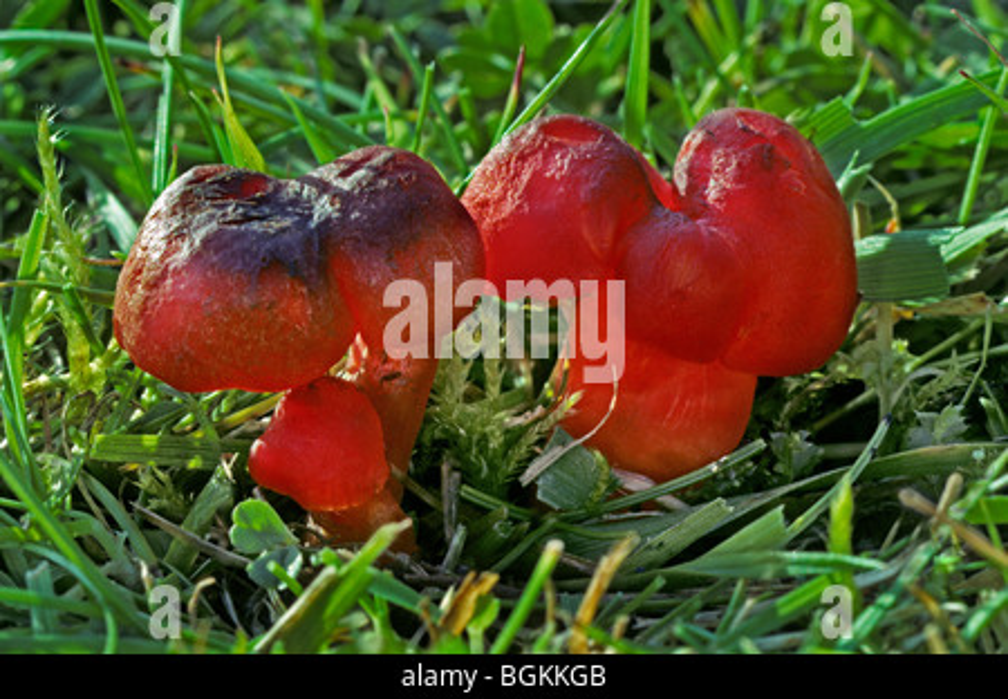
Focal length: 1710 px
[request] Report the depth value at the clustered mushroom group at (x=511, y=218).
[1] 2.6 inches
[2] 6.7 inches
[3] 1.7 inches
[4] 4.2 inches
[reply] [2] 6.7 inches
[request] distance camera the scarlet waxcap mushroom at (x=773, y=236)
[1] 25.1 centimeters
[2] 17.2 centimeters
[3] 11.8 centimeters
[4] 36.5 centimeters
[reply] [2] 17.2 centimeters
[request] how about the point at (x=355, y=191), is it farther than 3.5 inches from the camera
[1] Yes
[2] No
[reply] [1] Yes
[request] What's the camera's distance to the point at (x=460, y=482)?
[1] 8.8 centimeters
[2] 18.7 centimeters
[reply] [2] 18.7 centimeters
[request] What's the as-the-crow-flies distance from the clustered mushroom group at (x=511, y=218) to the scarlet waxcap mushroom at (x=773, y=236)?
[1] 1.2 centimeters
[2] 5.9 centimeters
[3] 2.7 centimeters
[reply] [3] 2.7 centimeters
